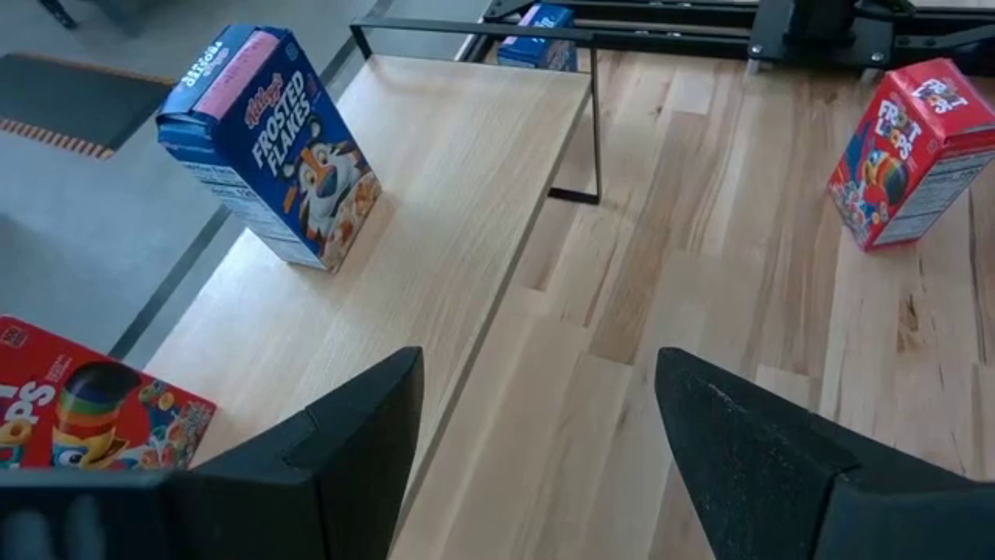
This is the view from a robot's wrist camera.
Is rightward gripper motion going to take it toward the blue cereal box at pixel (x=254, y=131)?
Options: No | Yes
No
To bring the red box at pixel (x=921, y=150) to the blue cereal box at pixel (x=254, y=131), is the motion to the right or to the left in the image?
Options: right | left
left
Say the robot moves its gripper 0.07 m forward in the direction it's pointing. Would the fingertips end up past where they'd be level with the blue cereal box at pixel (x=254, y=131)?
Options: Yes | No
No
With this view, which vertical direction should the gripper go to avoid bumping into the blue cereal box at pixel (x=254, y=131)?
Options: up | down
down
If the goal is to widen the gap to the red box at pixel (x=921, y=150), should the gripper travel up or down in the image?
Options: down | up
down
